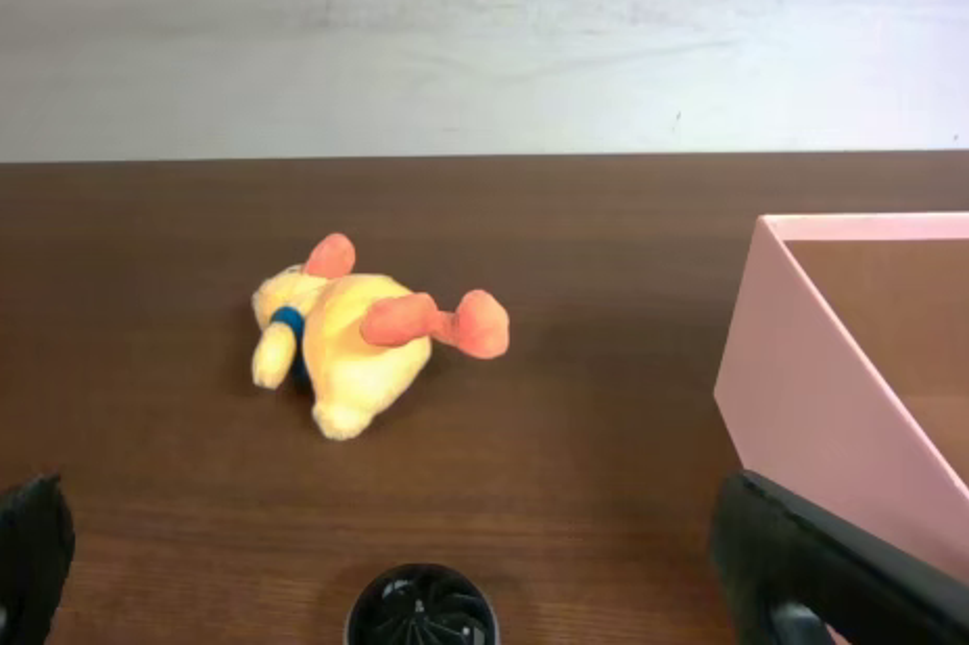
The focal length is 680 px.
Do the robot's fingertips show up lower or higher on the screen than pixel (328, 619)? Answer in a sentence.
The robot's fingertips are higher in the photo.
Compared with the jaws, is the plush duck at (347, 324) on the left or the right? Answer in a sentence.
In the photo, the plush duck at (347, 324) is found to the left of the gripper.
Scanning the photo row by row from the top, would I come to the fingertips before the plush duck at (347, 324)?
No.
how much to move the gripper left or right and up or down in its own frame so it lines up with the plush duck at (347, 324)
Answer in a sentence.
To center the plush duck at (347, 324) on the tool axis, the gripper moves 22 mm left and 91 mm down.
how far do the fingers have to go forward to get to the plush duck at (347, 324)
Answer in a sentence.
In the pointing direction, the distance still to close between the jaws and the plush duck at (347, 324) is 204 mm.
